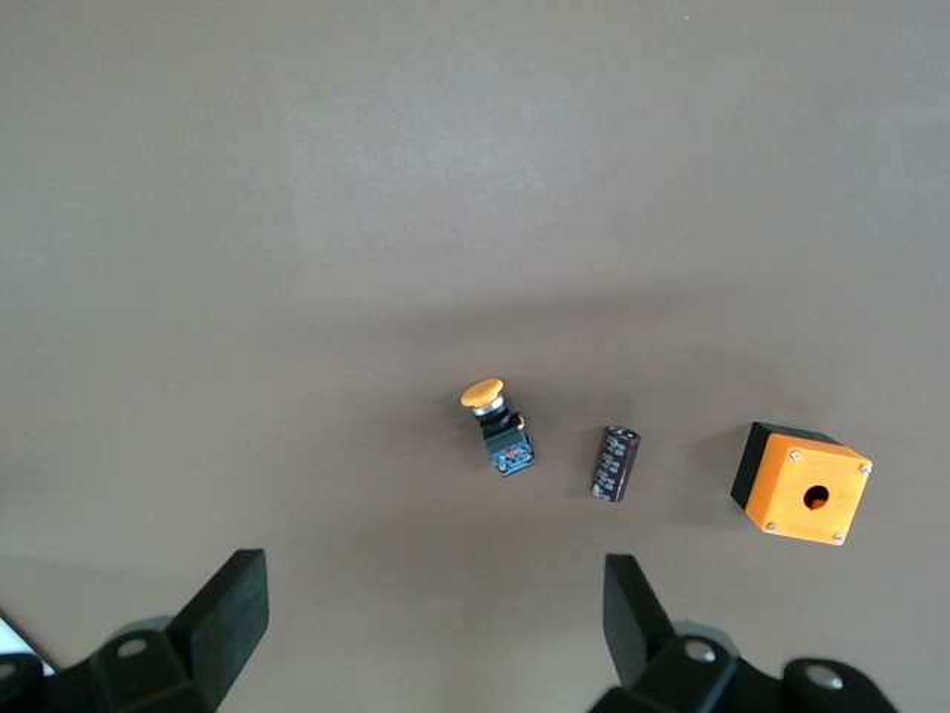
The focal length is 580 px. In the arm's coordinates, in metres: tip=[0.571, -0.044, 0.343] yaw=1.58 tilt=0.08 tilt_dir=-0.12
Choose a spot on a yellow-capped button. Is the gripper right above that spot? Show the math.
Yellow-capped button: at (480, 394)
Spot straight below the gripper: (466, 350)
Gap right in the image ≈ 0.012 m
Gap up in the image ≈ -0.033 m
Image right, in the arm's axes = (cos(yaw), sin(yaw)) = (cos(1.58), sin(1.58)) = (-0.009, 1.000)
Image up, in the arm's axes = (-sin(yaw), cos(yaw)) = (-1.000, -0.009)
Move = gap right * image right + gap up * image up = 0.012 * (-0.009, 1.000) + (-0.033) * (-1.000, -0.009) = (0.033, 0.012) m
Target = tip + move = (0.571, -0.044) + (0.033, 0.012) = (0.604, -0.032) m
Distance to move = sqrt(0.033^2 + 0.012^2) = 0.035 m
Lined up (within 0.02 m)? 0.035 >= 0.02, so no
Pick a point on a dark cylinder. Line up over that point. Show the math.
Dark cylinder: at (618, 446)
Spot straight below the gripper: (466, 350)
Gap right in the image ≈ 0.130 m
Gap up in the image ≈ -0.081 m
Image right, in the arm's axes = (cos(yaw), sin(yaw)) = (cos(1.58), sin(1.58)) = (-0.009, 1.000)
Image up, in the arm's axes = (-sin(yaw), cos(yaw)) = (-1.000, -0.009)
Move = gap right * image right + gap up * image up = 0.130 * (-0.009, 1.000) + (-0.081) * (-1.000, -0.009) = (0.080, 0.131) m
Target = tip + move = (0.571, -0.044) + (0.080, 0.131) = (0.651, 0.087) m
Distance to move = sqrt(0.080^2 + 0.131^2) = 0.153 m
Lined up before moving (within 0.02 m)? 0.153 >= 0.02, so no
